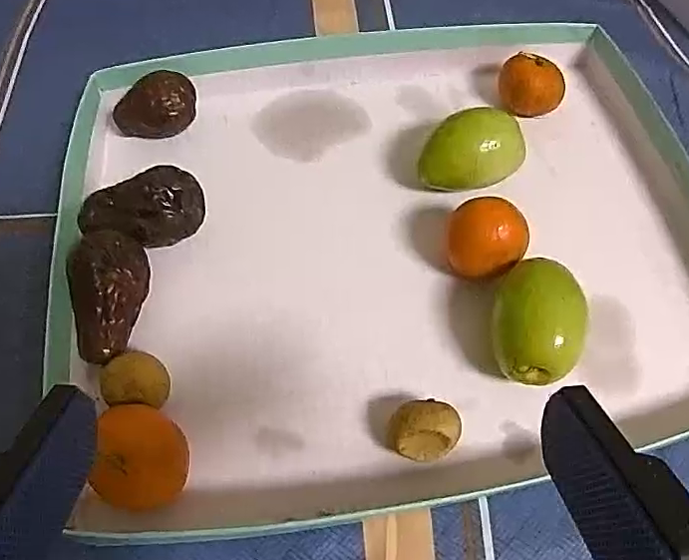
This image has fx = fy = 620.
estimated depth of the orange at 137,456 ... 0.190 m
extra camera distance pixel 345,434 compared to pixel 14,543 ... 0.155 m
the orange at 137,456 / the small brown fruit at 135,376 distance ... 0.035 m
